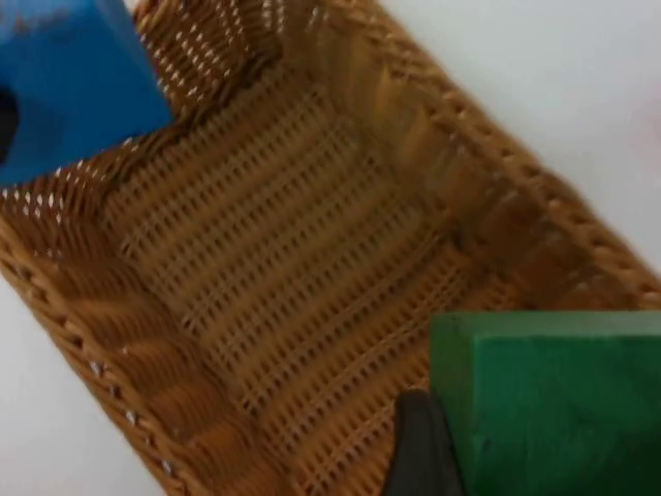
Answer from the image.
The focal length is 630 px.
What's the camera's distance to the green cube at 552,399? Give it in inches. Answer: approx. 3.4 in
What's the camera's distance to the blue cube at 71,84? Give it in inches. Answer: approx. 5.8 in
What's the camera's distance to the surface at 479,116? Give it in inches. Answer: approx. 10.2 in
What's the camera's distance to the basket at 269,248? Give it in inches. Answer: approx. 12.3 in
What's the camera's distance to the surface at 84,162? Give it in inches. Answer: approx. 12.2 in
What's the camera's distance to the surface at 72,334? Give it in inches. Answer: approx. 10.1 in
